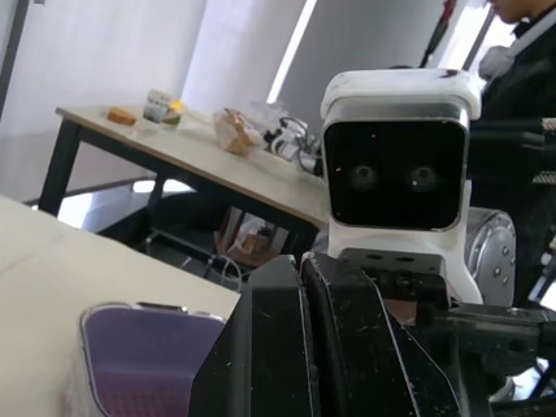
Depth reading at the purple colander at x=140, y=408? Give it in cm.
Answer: 37.0 cm
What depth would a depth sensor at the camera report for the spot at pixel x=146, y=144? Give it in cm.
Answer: 125.4 cm
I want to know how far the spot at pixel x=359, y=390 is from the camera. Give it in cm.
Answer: 6.0 cm
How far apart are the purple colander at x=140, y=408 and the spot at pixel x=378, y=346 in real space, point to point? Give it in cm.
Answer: 35.1 cm
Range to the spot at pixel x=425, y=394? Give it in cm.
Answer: 6.2 cm
